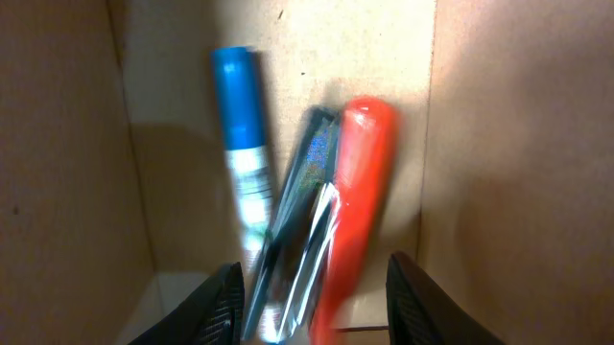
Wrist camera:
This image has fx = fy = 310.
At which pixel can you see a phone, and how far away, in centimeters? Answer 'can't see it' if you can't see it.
can't see it

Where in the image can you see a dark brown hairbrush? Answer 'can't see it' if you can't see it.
can't see it

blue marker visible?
yes

